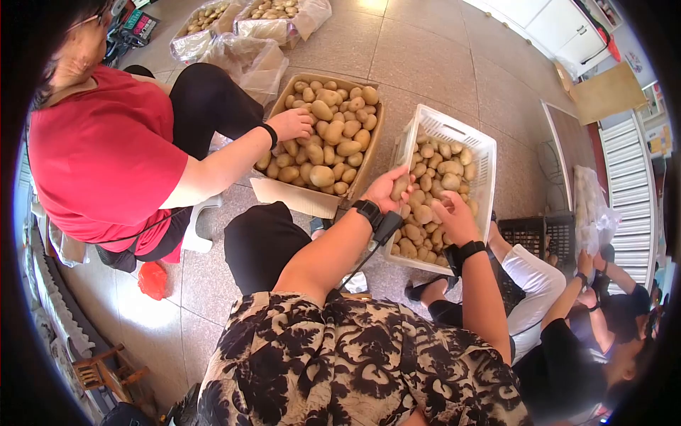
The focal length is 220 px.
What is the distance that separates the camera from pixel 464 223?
14.80 inches

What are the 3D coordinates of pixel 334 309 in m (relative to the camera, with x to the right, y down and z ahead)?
(-0.019, 0.137, 0.270)

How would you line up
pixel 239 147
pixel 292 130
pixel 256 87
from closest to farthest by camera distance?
1. pixel 239 147
2. pixel 292 130
3. pixel 256 87

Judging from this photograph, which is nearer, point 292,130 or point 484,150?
point 292,130

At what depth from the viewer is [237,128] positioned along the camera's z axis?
52.3 cm

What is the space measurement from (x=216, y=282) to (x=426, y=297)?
2.671 feet

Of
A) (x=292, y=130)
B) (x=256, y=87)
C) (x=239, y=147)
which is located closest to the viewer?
(x=239, y=147)

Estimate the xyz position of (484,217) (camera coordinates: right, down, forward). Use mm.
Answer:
(427, 32, 591)

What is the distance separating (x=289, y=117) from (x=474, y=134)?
59.5 cm

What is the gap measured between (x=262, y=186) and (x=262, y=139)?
0.643 feet

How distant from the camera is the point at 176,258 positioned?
527 mm

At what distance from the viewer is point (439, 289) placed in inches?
27.83

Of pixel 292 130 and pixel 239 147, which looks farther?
pixel 292 130

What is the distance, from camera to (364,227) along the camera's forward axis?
1.392 feet

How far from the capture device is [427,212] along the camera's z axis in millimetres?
592

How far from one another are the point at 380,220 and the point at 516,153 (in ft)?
3.626

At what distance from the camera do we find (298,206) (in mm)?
688

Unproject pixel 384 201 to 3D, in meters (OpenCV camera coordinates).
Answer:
(0.077, -0.012, 0.457)

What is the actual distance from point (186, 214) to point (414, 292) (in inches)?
30.02

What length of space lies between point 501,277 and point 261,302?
1.069 metres

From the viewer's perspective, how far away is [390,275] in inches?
31.72

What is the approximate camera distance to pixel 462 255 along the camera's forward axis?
382mm
